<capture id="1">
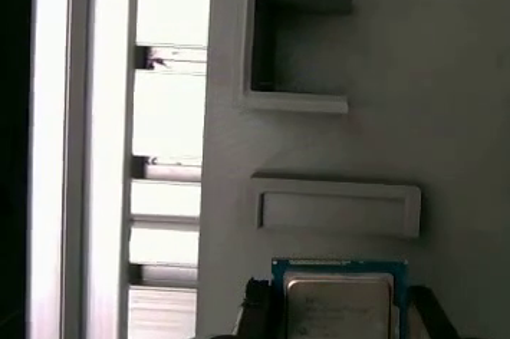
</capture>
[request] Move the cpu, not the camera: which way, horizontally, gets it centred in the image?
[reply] left
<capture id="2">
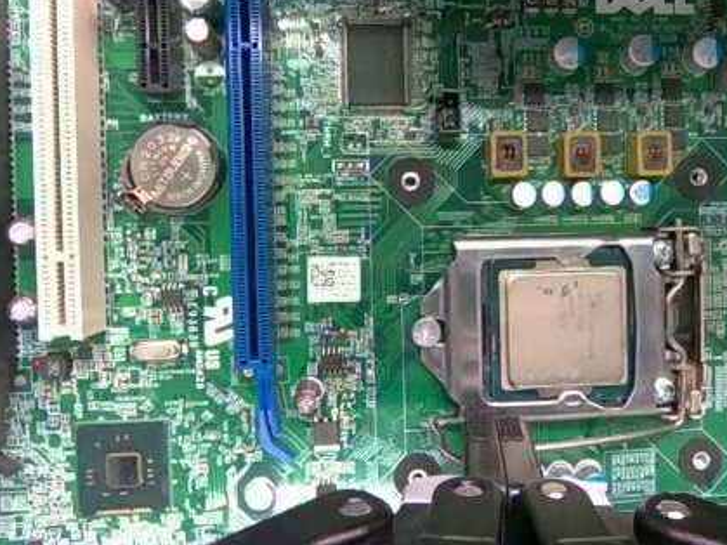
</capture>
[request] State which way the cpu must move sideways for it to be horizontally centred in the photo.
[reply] left
